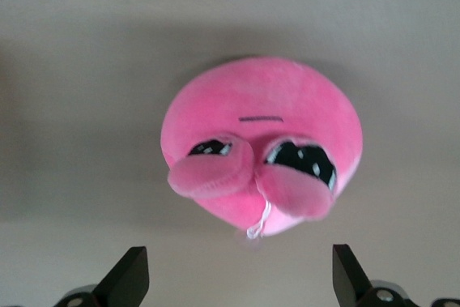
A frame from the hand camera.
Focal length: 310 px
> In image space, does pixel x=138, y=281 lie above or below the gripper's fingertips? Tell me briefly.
Pixel x=138, y=281 appears below the gripper's fingertips in the photo.
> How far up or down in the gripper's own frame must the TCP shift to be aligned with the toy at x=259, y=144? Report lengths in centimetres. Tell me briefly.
Move 4.4 cm up.
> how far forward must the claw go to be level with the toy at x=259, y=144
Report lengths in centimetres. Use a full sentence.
Depth-wise, along the approach, the toy at x=259, y=144 lies in front of the fingers by 8.3 cm.
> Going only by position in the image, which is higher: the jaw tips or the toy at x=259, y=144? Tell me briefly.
In the image, the toy at x=259, y=144 appears higher than the jaw tips.
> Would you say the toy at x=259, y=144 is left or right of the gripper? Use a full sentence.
From the hand's current position, the toy at x=259, y=144 is to the right.
